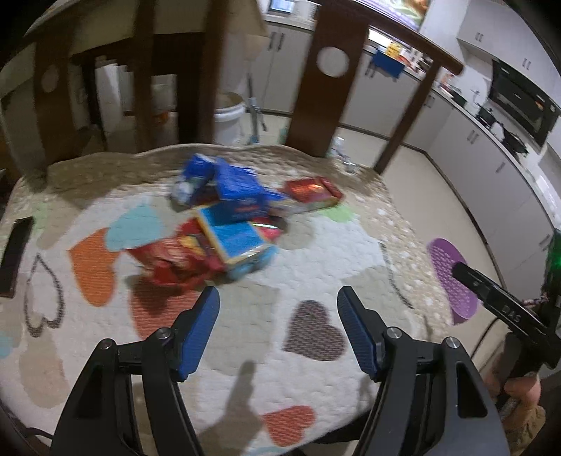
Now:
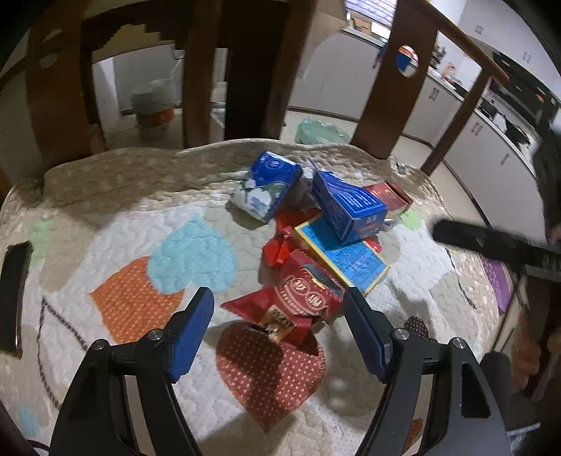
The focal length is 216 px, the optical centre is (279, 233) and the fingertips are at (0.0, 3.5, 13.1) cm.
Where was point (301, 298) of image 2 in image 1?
[164, 248]
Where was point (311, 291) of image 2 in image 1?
[175, 246]
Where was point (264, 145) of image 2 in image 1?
[197, 148]
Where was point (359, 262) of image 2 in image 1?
[236, 236]
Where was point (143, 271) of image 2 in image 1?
[103, 236]
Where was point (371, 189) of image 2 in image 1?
[296, 183]
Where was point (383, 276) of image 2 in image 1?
[260, 251]
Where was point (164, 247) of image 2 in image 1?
[119, 222]
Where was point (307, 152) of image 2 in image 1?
[236, 153]
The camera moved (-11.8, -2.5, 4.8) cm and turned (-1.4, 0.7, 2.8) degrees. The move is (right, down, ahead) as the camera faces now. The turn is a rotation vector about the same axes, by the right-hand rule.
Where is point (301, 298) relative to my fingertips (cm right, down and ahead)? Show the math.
Same point in image 1: (164, 248)
Lens distortion: too large to triangulate
Depth ≈ 12.5 cm
Right of the camera = (x − centre x) × depth ÷ focal length = (301 − 279) × 12.5 ÷ 216 = 1.3 cm
Down from the camera = (y − centre y) × depth ÷ focal length = (298 − 233) × 12.5 ÷ 216 = 3.8 cm
Offset = (right, down, depth) − fingertips = (1.3, 3.8, 12.5) − (0.0, 3.5, 13.1) = (1.3, 0.3, -0.6) cm
Between the fingers? yes
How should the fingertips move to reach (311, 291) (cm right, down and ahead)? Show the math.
Same point in image 1: (175, 246)
Lens distortion: too large to triangulate
Depth ≈ 13.2 cm
Right of the camera = (x − centre x) × depth ÷ focal length = (311 − 279) × 13.2 ÷ 216 = 2.0 cm
Down from the camera = (y − centre y) × depth ÷ focal length = (291 − 233) × 13.2 ÷ 216 = 3.5 cm
Offset = (right, down, depth) − fingertips = (2.0, 3.5, 13.2) − (0.0, 3.5, 13.1) = (2.0, 0.0, 0.1) cm
Between the fingers? maybe
